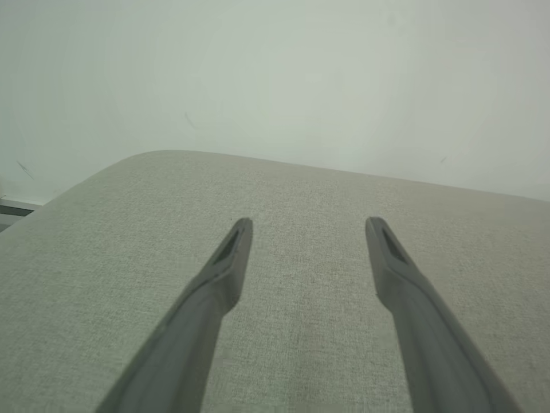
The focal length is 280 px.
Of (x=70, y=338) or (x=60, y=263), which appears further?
(x=60, y=263)

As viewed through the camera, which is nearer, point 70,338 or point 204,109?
point 70,338

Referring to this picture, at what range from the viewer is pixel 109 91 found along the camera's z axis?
64.5cm

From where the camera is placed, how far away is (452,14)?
0.47m

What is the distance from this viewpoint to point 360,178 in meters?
0.44

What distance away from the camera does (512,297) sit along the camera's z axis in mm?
225

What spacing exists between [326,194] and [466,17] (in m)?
0.44

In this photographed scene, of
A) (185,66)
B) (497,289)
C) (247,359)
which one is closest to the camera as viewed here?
(247,359)

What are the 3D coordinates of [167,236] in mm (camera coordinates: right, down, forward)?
(-108, 30, 289)

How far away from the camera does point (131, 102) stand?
0.65 m

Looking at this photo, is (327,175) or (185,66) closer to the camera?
(327,175)

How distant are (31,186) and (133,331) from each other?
0.84 m

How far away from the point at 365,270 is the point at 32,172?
0.92m

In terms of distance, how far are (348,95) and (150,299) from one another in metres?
0.52

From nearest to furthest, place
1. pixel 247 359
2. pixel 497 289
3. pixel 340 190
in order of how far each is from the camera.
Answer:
pixel 247 359, pixel 497 289, pixel 340 190

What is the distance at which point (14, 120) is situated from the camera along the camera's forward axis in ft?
2.36

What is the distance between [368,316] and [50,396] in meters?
0.21

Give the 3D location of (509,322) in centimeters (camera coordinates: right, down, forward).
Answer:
(19.6, 9.8, 20.4)

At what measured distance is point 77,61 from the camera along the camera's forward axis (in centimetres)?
62.6

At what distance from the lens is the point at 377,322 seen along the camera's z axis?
0.672 feet

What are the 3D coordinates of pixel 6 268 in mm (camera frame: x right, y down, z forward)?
(-238, 55, 257)

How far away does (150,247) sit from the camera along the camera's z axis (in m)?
0.28

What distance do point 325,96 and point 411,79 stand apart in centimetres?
17.3
